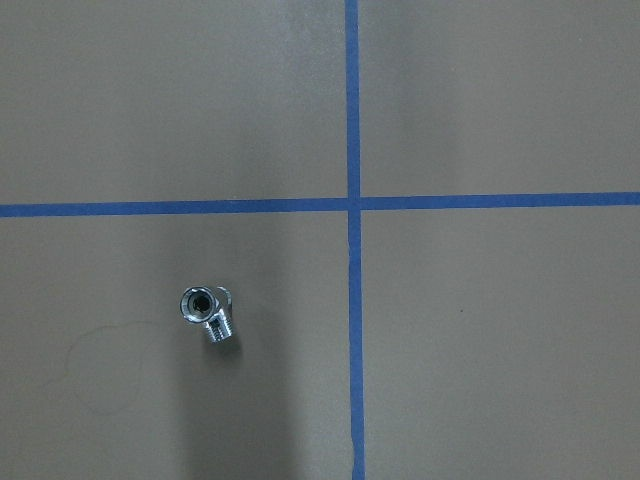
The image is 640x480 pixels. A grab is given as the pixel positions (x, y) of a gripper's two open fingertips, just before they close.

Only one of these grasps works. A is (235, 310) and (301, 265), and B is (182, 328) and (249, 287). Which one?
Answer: B

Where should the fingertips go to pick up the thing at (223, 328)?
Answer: [[181, 317], [243, 305]]

